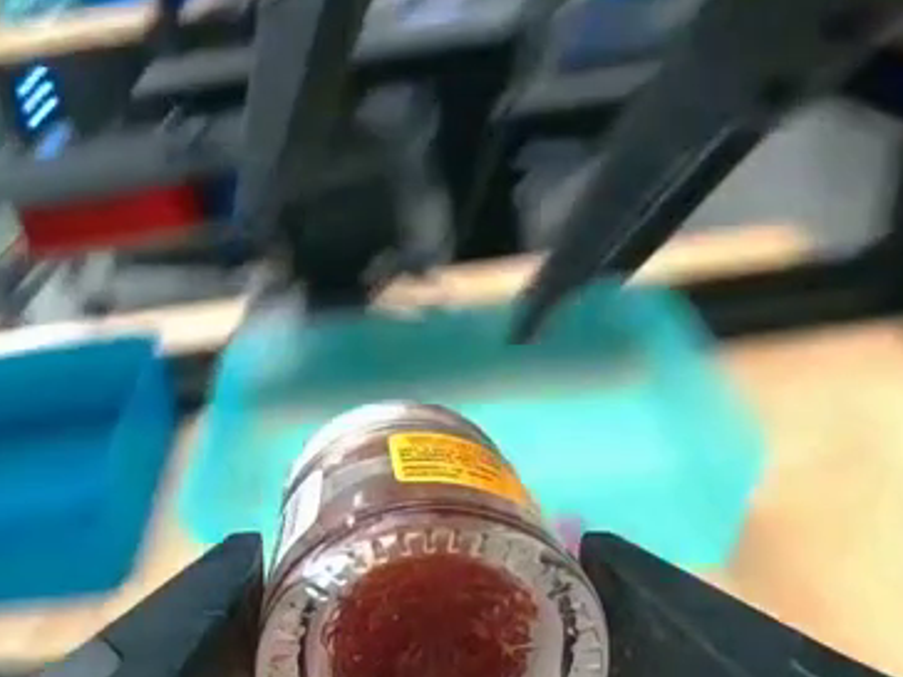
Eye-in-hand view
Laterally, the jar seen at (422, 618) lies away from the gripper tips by 0.1 in left.
